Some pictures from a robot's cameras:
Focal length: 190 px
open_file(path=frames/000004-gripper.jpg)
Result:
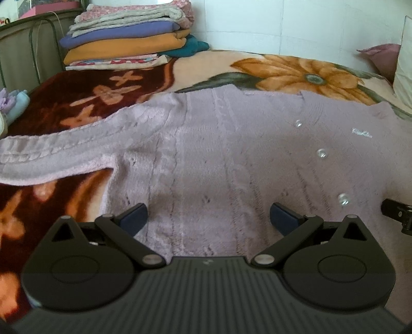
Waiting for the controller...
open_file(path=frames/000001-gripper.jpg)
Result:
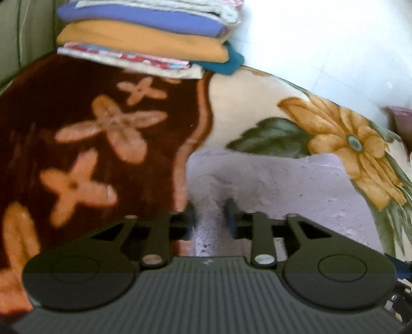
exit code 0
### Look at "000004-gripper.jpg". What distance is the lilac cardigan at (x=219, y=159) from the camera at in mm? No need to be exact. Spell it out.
two hundred millimetres

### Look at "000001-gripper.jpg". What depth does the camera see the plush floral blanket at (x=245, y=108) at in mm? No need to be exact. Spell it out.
three hundred ninety-five millimetres

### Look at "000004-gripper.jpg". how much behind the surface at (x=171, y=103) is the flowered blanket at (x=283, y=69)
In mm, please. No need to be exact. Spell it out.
two hundred seventeen millimetres

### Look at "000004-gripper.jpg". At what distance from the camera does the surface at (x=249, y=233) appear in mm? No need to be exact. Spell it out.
one hundred thirty-five millimetres

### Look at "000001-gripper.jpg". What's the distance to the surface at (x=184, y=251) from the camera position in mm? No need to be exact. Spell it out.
one hundred fifty-nine millimetres

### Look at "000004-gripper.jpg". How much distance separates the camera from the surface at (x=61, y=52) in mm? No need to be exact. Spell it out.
four hundred ninety-three millimetres

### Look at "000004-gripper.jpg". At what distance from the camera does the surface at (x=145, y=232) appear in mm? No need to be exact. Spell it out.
one hundred thirty-five millimetres

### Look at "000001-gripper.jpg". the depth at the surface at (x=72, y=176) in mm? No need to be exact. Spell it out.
one hundred eighty millimetres

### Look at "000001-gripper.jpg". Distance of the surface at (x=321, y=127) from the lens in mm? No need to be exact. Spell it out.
four hundred thirty-four millimetres

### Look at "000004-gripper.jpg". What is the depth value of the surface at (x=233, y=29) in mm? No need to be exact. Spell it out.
six hundred seventy-two millimetres

